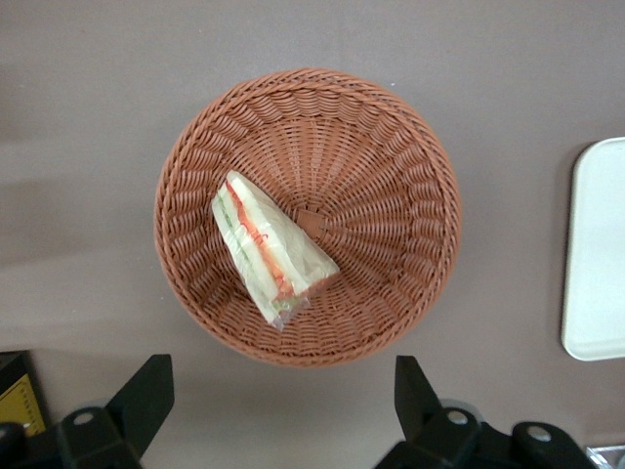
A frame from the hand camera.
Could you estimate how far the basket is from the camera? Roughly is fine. ~0.38 meters
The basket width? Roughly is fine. ~0.29 meters
